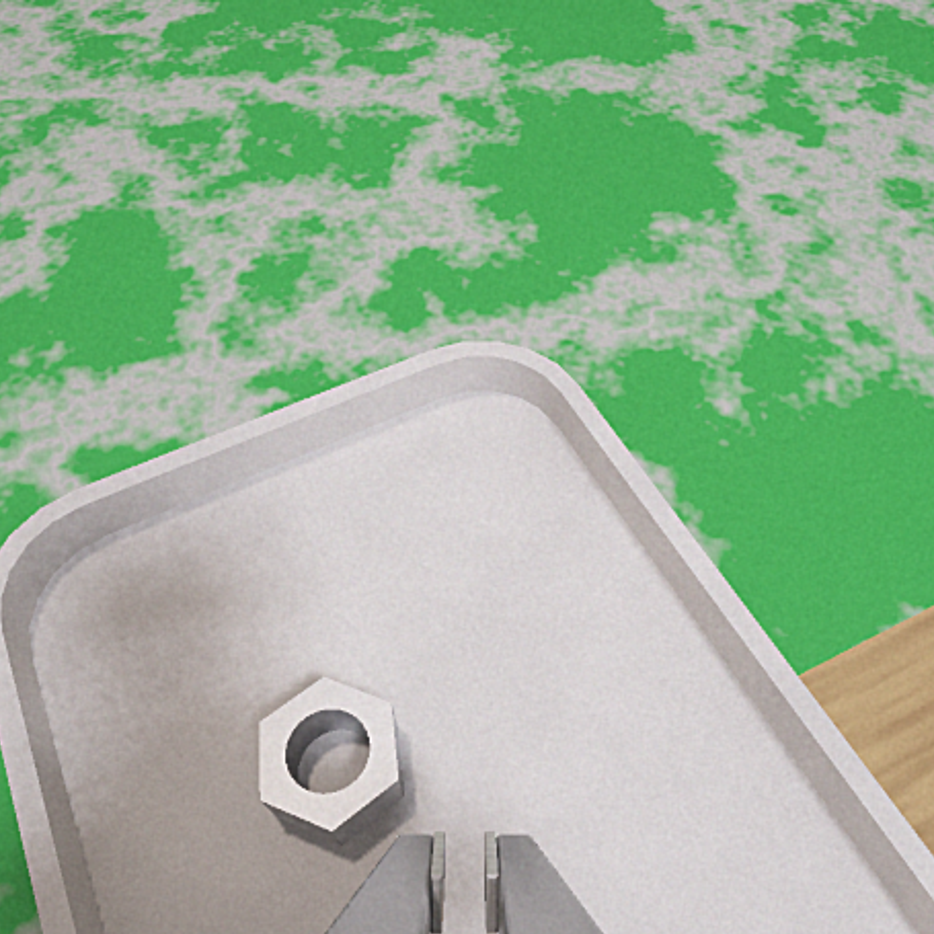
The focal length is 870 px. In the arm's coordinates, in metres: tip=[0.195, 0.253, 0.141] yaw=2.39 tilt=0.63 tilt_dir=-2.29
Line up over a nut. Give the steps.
Nut: pixel (306, 727)
Going straight down, the gripper lands at: (471, 911)
Gap right in the picture ~ -0.041 m
Gap up in the picture ~ 0.041 m
Picture right, in the arm's axes = (cos(yaw), sin(yaw)) = (cos(2.39), sin(2.39)) = (-0.731, 0.683)
Picture up, in the arm's axes = (-sin(yaw), cos(yaw)) = (-0.683, -0.731)
Move = gap right * picture right + gap up * picture up = -0.041 * (-0.731, 0.683) + 0.041 * (-0.683, -0.731) = (0.002, -0.058) m
Target = tip + move = (0.195, 0.253) + (0.002, -0.058) = (0.197, 0.195) m
Distance to move = sqrt(0.002**2 + (-0.058)**2) = 0.058 m
Lined up before moving (within 0.02 m)? 0.058 >= 0.02, so no
